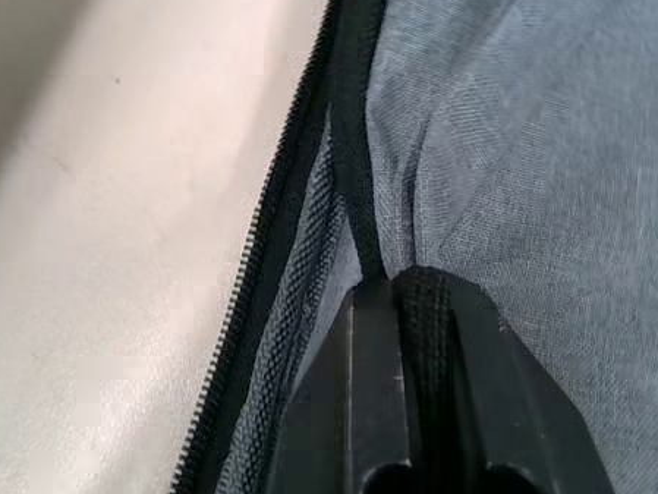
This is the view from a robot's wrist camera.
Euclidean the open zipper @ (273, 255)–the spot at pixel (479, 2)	66mm.
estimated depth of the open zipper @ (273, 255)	108mm.
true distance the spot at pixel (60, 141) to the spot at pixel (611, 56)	120mm.
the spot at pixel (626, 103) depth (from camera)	120mm.
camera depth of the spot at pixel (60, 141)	123mm.
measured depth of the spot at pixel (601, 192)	112mm.
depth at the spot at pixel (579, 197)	111mm.
